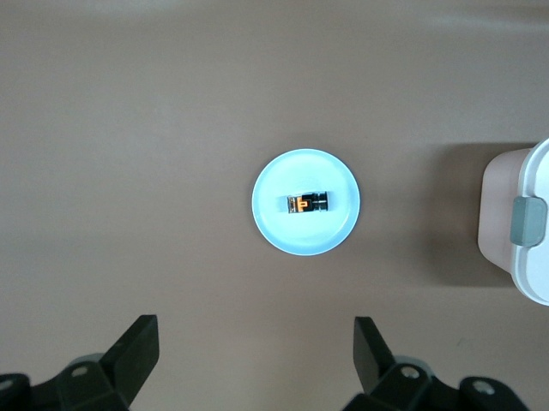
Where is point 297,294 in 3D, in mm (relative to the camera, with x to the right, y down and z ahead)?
(37, 157, 615)

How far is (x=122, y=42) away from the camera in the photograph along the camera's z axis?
22.20 inches

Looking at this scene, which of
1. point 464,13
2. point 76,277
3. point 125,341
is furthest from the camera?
point 76,277

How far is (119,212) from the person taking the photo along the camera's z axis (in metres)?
0.603

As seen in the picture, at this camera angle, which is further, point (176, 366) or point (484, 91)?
point (176, 366)

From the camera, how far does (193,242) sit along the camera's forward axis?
1.992 ft

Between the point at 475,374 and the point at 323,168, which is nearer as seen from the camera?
the point at 323,168

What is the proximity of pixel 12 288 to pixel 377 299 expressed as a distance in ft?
2.266

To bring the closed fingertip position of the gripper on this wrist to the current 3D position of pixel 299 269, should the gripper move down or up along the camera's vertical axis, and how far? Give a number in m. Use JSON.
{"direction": "down", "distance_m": 0.048}

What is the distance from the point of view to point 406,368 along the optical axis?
106 mm

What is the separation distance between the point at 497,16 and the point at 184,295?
72.3 centimetres

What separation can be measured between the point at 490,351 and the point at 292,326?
1.227 feet

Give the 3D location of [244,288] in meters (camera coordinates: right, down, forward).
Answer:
(-0.062, 0.148, 0.616)

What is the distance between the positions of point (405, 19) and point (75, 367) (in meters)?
0.637

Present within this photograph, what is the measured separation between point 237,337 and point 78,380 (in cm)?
56.2

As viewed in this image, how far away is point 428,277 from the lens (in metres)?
0.604

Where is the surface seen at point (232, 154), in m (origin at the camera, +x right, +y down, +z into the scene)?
(-0.078, -0.096, 0.585)

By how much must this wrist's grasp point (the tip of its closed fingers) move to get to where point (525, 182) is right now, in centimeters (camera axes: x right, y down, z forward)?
(33.7, -9.7, 26.9)

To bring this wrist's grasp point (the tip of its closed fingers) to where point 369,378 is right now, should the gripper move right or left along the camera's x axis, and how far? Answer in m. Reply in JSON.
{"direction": "right", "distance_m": 0.045}

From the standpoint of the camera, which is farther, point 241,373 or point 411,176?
point 241,373

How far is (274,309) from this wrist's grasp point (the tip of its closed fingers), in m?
0.473

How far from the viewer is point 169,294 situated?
0.622m

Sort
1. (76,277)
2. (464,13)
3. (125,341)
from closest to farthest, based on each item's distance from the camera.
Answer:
(125,341) < (464,13) < (76,277)

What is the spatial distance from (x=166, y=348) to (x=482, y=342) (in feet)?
1.962

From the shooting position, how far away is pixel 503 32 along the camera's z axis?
54.5cm

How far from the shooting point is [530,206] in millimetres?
426

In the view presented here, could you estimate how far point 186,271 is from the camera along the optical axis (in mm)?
615
